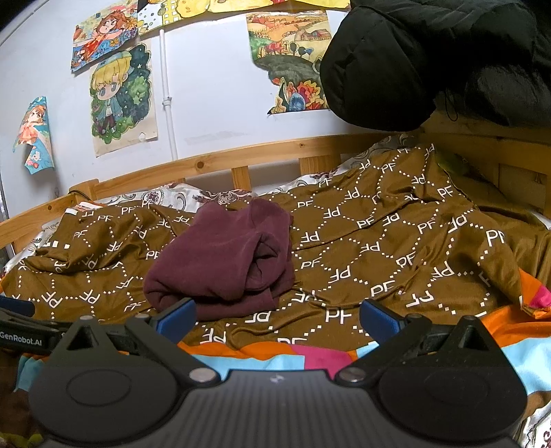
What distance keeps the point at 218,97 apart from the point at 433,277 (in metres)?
0.716

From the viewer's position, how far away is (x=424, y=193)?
40.2cm

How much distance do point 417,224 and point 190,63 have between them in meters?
0.757

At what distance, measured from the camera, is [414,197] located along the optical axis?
16.41 inches

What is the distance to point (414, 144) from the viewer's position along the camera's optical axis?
0.518m

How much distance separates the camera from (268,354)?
234mm

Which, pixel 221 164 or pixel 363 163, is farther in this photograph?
pixel 221 164

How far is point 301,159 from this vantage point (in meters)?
0.676

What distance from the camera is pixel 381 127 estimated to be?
0.471 metres

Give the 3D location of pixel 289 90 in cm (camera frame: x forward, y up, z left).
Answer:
(66.8, 44.5, -3.1)

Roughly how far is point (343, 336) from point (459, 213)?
0.767 ft

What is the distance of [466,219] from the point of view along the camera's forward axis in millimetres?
270

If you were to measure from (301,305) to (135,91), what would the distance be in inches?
31.71

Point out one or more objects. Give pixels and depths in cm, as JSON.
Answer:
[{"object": "bulky black padded garment", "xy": [430, 58], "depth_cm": 31.2}]

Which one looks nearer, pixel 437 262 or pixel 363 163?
pixel 437 262

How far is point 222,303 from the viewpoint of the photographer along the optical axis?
11.66 inches

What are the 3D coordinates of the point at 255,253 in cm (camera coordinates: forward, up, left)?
(32.0, -1.6, 3.0)

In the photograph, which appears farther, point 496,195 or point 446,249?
point 496,195
